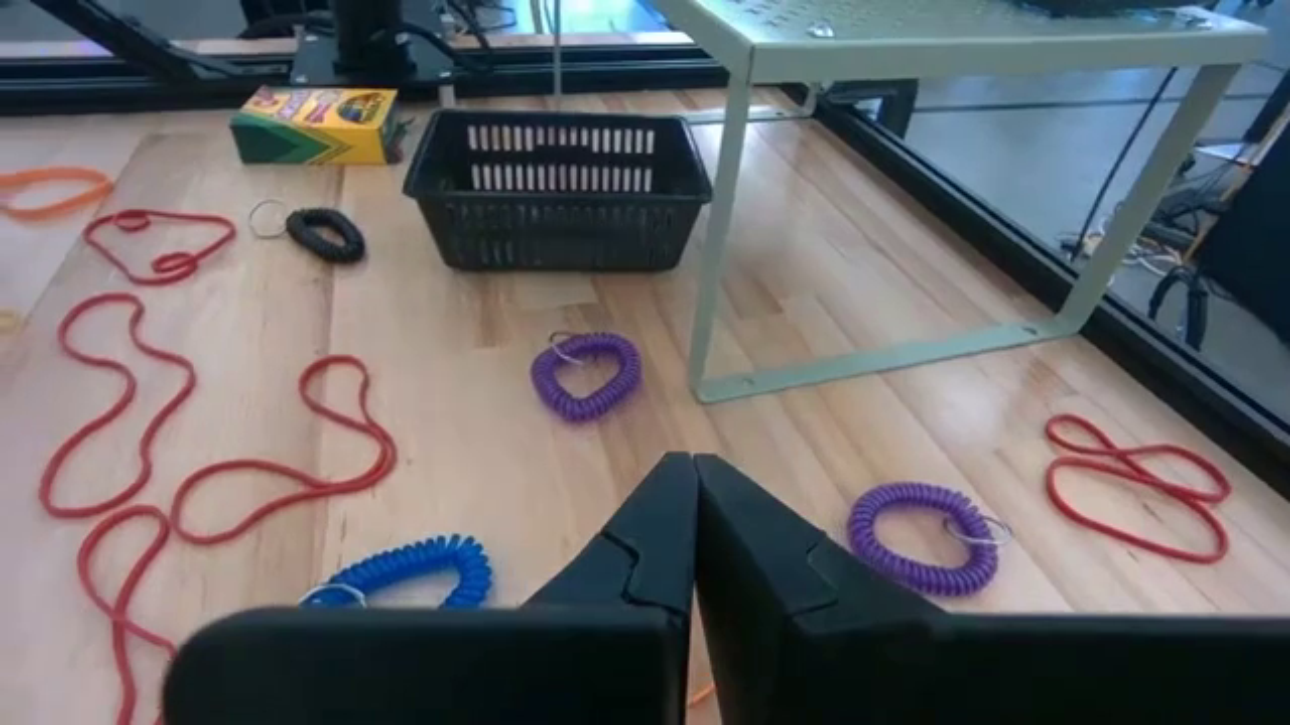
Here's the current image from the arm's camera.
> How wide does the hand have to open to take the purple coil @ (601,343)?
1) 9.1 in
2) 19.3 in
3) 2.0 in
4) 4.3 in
3
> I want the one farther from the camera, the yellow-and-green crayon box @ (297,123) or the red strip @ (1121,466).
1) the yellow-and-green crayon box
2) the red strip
1
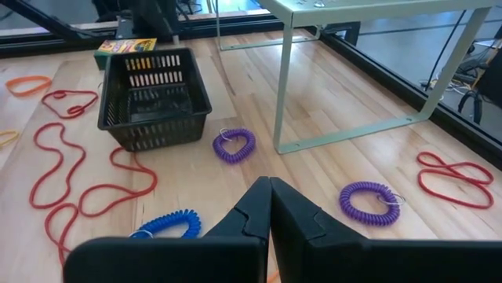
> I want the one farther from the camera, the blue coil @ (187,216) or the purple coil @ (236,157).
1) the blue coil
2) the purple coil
2
